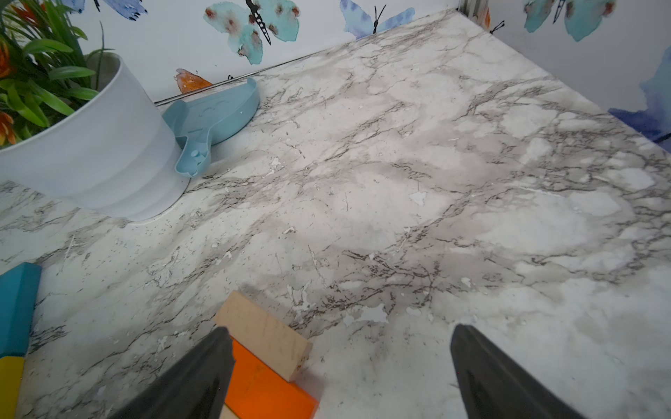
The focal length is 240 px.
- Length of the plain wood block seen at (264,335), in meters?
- About 0.076 meters.
